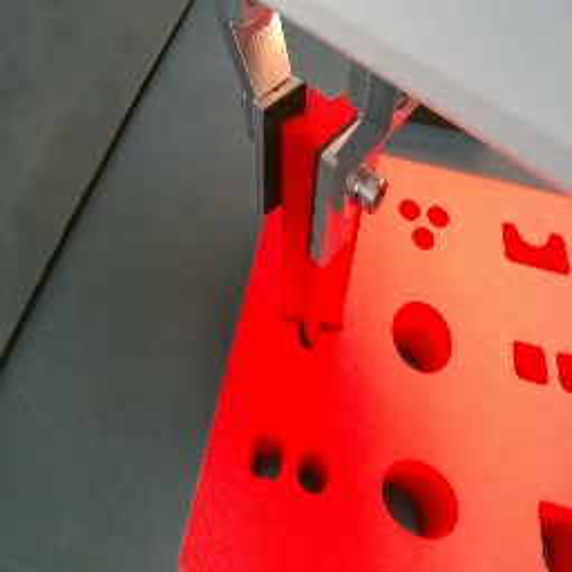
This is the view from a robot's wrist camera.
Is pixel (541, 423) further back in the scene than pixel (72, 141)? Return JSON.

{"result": false}

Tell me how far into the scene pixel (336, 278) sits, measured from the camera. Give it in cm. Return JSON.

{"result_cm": 17.2}

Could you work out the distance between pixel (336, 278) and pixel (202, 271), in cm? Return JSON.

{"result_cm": 14.4}

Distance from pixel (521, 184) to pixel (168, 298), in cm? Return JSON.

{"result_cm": 32.8}

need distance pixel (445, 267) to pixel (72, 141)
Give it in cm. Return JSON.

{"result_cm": 31.2}

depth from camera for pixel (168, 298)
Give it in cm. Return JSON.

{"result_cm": 27.3}

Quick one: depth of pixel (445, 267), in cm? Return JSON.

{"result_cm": 22.7}

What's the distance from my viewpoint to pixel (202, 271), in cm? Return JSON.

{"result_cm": 28.4}

